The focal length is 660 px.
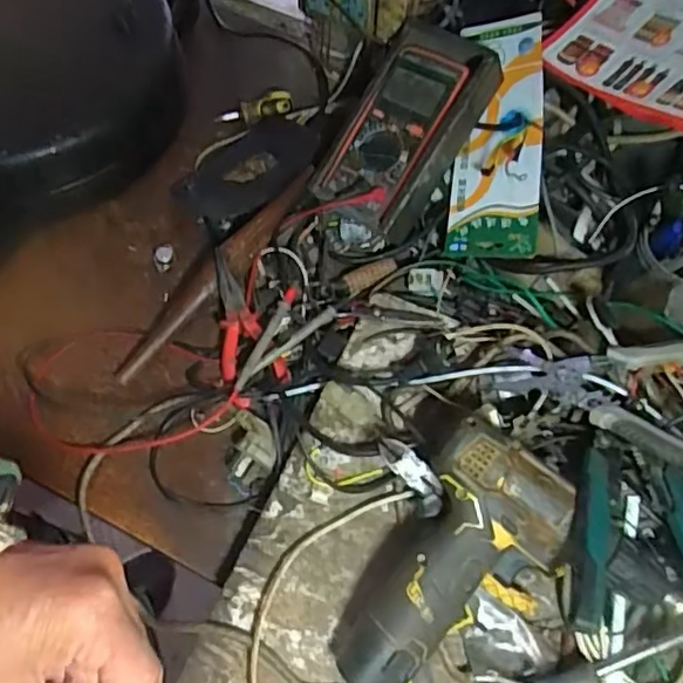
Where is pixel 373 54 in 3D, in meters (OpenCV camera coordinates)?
(0.036, -0.323, 0.726)

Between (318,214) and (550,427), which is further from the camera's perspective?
(318,214)

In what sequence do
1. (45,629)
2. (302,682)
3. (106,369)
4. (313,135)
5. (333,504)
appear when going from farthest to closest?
(313,135), (106,369), (333,504), (302,682), (45,629)

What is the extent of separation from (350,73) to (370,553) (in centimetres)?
52.1

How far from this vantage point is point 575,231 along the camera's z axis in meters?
0.650

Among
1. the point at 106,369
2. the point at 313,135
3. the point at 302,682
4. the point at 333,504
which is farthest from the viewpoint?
the point at 313,135

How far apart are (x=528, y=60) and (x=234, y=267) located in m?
0.346

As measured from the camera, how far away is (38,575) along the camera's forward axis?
0.296m

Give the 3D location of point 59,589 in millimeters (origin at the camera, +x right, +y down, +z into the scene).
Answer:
(-119, 104, 292)

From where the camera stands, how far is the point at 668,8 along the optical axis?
59.8 centimetres

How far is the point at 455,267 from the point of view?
64.8cm

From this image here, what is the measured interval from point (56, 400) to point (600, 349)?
0.469 meters

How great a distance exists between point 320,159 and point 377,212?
85mm

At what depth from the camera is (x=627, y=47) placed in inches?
23.79

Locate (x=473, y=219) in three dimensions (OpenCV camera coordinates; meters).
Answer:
(0.129, -0.119, 0.636)

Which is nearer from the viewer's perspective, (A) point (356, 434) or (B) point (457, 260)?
(A) point (356, 434)

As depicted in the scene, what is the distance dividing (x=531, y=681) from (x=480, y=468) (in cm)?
14.6

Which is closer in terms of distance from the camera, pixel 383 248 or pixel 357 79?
pixel 383 248

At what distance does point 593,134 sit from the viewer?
0.631 metres

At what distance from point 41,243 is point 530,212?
472 millimetres

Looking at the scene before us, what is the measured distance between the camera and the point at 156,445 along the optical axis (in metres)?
0.559

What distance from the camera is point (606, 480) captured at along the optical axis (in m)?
0.465

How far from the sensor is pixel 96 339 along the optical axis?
0.620m
